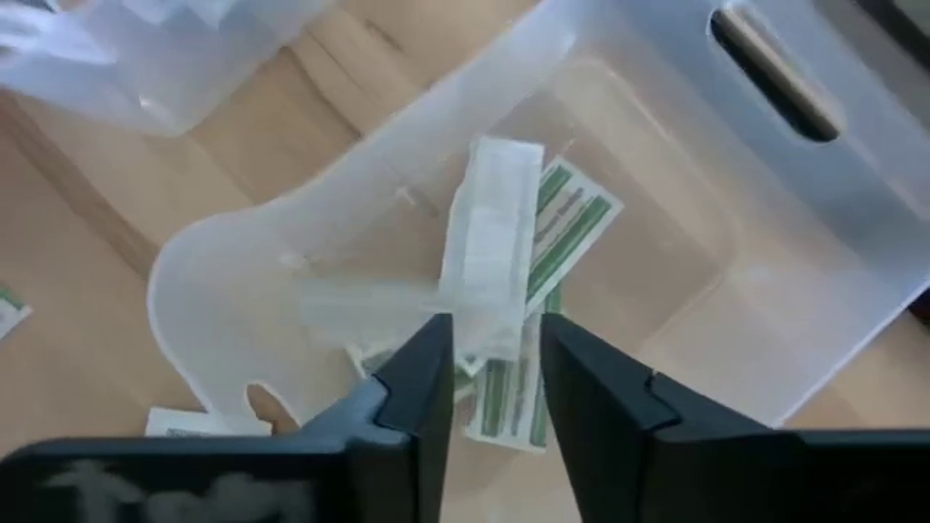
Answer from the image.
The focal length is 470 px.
Give the along-axis distance from the fingertip plane to the white strip at (x=491, y=238). Use cm. Answer in JSON. -> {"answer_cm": 8.3}
Q: lateral offset of the greenish strip at (x=560, y=225) from the end effector's fingertips. Use cm. Answer in JSON. Positive means right. -> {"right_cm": 2.8}
Along the approach direction, how far must the gripper still advance to reach the greenish strip at (x=560, y=225)? Use cm. Answer in JSON. -> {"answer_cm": 8.5}
